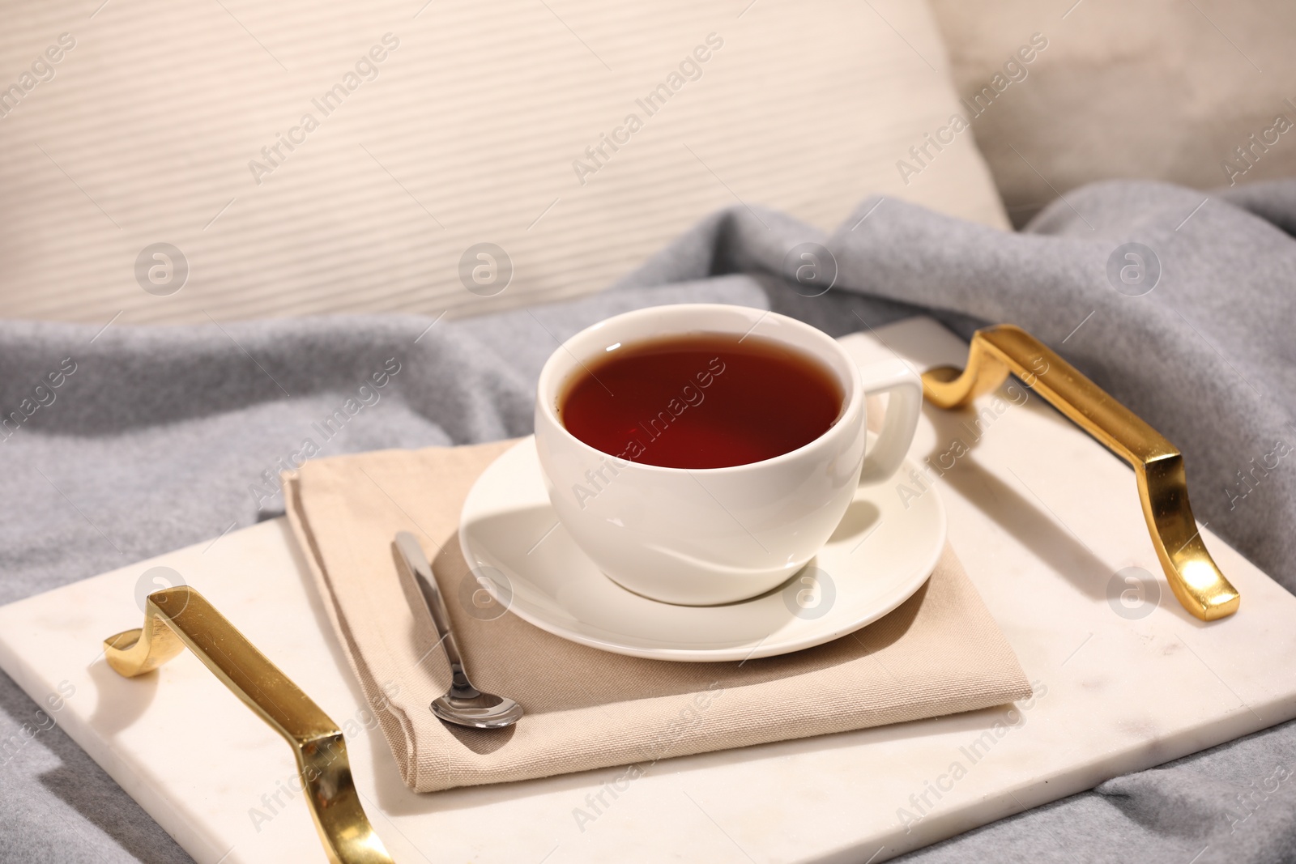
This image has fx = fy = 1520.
1. What would a ruler say the beige linen napkin at (x=596, y=680) is, lengthwise? In cm, please.
About 21.5cm
2. What's the distance from my viewpoint to the white ceramic cup at (x=717, y=503)? In cm, please.
About 43.6cm
3. width check, the white ceramic cup at (x=717, y=503) vs 22cm: is it wider
Answer yes or no.
No
4. The white saucer at (x=692, y=632), length end to end? In cm, please.
About 14.3cm
